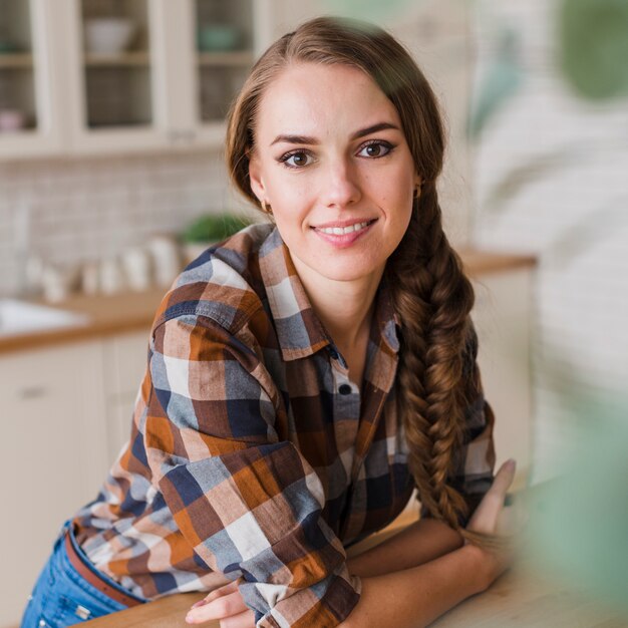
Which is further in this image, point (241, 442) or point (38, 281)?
point (38, 281)

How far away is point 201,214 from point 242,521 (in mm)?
3175

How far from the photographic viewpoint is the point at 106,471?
3307mm

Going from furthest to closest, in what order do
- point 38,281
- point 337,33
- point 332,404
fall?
point 38,281, point 332,404, point 337,33

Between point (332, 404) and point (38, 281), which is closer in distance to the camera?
point (332, 404)

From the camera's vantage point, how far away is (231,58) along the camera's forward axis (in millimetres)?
3895

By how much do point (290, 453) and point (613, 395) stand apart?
1007 millimetres

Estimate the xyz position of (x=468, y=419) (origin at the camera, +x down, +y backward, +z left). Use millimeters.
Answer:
(171, -1632, -250)

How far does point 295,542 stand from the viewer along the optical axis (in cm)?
121

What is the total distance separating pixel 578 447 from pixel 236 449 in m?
1.00

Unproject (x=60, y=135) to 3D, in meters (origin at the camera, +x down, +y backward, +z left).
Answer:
(-0.61, -3.46, 0.87)

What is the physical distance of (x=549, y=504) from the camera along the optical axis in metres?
0.28

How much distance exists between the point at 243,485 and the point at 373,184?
42 cm

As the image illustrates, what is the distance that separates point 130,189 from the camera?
4.07 metres

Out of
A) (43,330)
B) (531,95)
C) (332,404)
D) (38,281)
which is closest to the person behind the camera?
(531,95)

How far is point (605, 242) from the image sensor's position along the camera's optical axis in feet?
0.97

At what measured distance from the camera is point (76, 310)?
345cm

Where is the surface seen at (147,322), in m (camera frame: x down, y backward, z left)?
(0.03, -3.30, 0.54)

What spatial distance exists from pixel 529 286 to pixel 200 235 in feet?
4.94

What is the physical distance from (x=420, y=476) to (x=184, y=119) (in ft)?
8.22

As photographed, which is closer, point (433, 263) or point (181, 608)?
point (181, 608)

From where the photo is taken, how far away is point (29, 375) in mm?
3068

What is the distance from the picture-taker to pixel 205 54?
3.82m
